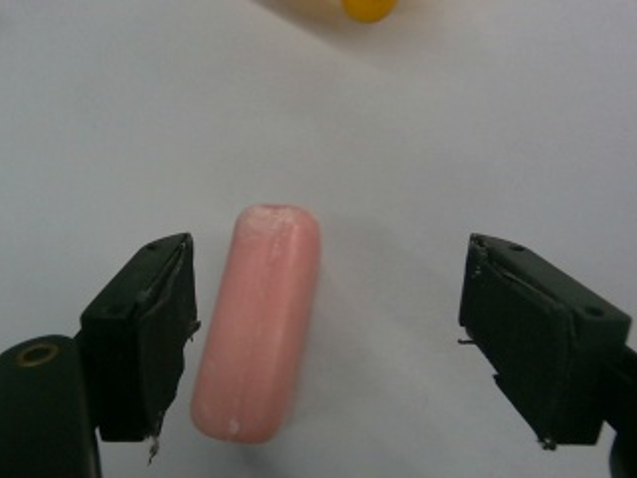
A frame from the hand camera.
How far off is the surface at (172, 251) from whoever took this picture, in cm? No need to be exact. 9 cm
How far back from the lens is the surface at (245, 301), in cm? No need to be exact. 14 cm
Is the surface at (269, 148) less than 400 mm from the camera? yes
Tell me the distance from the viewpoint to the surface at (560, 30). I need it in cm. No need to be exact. 23 cm
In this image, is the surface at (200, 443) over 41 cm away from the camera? no
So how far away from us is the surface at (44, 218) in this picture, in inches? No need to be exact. 8 in
